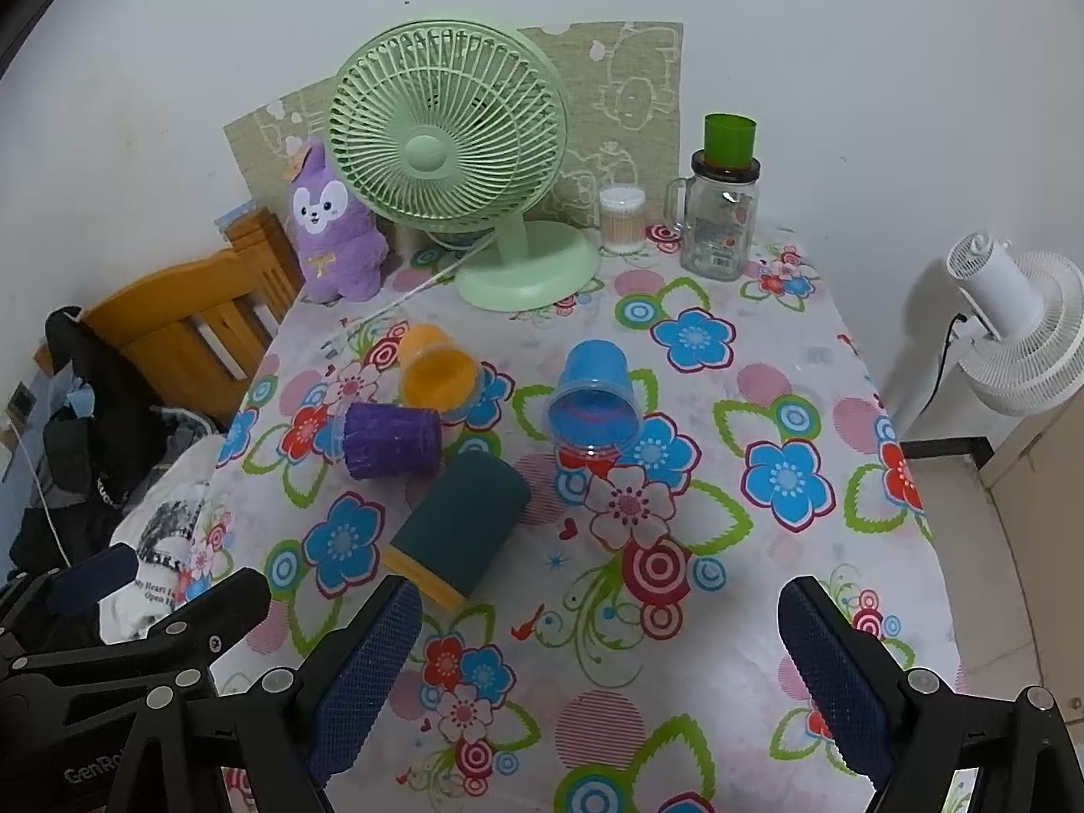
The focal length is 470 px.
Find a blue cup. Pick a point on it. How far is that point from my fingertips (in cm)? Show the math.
Where the fingertips would meet: pixel (602, 581), depth: about 12.9 cm
Blue cup: pixel (592, 409), depth: about 40.3 cm
Ahead = object depth - fingertip depth = 40.3 - 12.9 = 27.4 cm
Right of the fingertips: about -0.7 cm
Down from the fingertips: about -7.2 cm
Straight-line distance = sqrt(ahead^2 + right^2 + down^2) = sqrt(27.4^2 + (-0.7)^2 + (-7.2)^2) = 28.3 cm
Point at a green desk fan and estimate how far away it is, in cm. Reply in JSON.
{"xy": [447, 130], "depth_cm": 28.6}
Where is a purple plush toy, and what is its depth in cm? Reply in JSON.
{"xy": [341, 247], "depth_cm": 48.0}
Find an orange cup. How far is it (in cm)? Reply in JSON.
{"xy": [439, 375], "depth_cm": 40.1}
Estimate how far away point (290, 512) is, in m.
0.376
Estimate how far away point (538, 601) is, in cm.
32.5
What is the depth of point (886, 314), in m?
0.722
